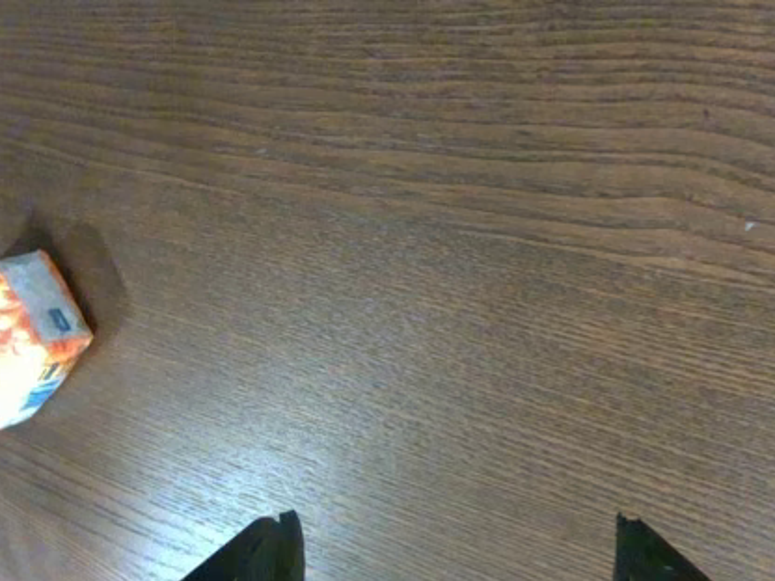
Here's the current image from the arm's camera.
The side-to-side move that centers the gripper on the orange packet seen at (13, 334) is 178 mm to the left.
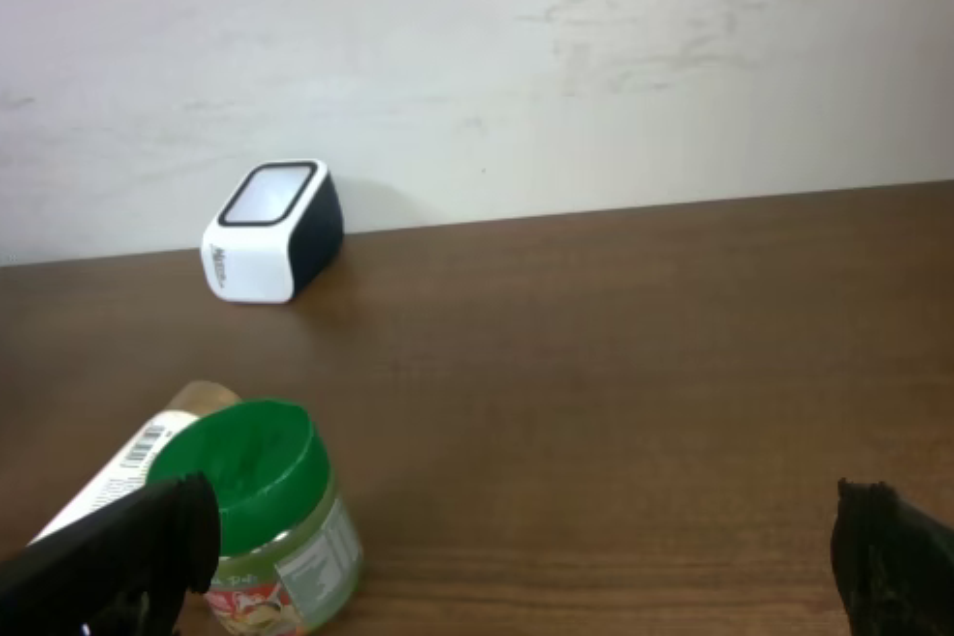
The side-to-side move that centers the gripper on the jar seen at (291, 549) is 84 mm to the left.
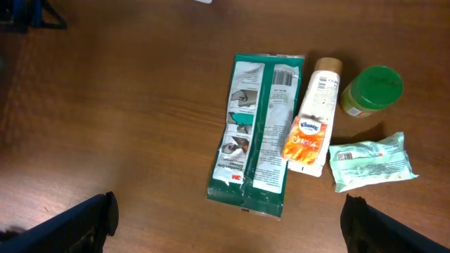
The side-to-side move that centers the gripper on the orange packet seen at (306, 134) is 139 mm to the right.
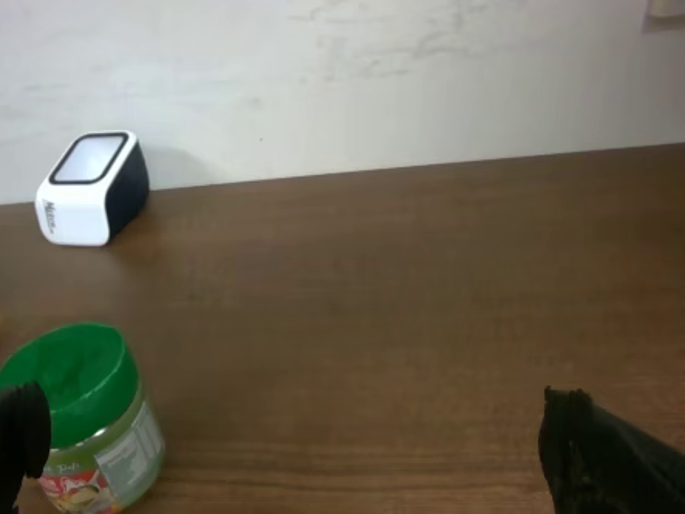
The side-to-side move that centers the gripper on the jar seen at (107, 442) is 84 mm to the left.
